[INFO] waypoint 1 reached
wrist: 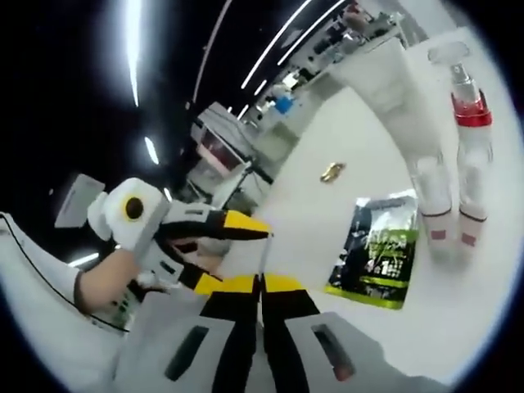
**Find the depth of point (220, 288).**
Approximately 3.3 in

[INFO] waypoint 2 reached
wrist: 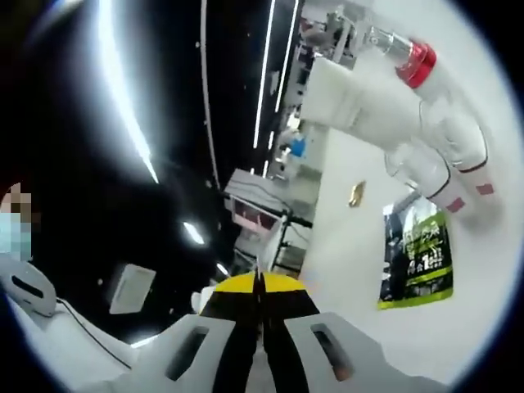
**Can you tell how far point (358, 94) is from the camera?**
Approximately 3.7 in

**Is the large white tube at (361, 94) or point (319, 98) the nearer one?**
The large white tube at (361, 94)

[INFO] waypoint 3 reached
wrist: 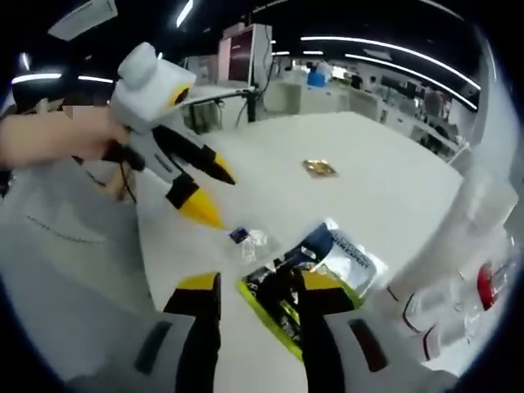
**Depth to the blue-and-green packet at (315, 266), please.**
Approximately 7.3 in

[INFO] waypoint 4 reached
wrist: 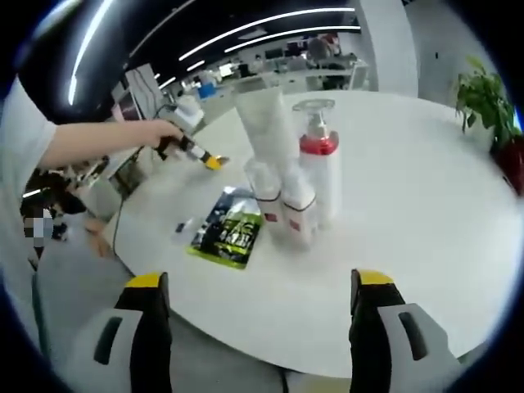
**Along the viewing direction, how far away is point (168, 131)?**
Approximately 12.9 in

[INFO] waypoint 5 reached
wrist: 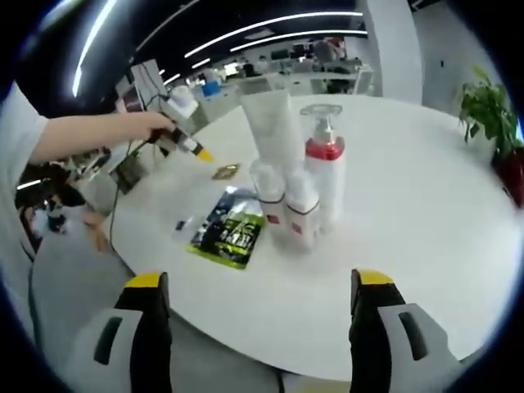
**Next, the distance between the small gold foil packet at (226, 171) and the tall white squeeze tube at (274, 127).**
Approximately 10.7 in

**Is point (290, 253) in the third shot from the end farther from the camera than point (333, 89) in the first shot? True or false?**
False

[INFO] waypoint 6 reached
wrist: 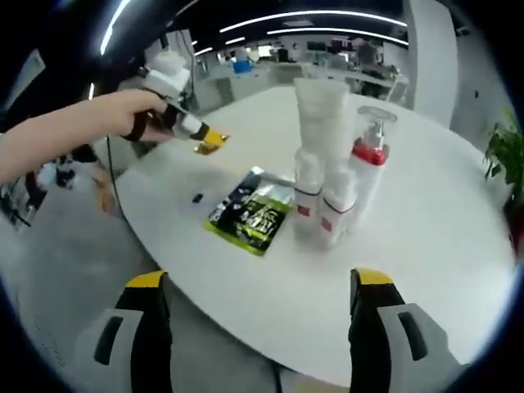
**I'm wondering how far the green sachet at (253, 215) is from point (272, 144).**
Approximately 9.1 in

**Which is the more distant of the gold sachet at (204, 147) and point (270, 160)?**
Point (270, 160)

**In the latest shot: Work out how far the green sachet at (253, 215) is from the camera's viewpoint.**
Approximately 10.6 in

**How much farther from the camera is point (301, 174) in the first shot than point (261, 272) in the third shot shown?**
14.6 in

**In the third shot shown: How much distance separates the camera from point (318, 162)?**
Approximately 15.0 in

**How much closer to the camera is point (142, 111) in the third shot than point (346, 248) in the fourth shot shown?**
3.6 in

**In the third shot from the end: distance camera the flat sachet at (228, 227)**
Approximately 11.2 in

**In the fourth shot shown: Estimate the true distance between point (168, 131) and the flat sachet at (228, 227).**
Approximately 9.8 in

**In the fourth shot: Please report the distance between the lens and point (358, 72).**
Approximately 45.1 in

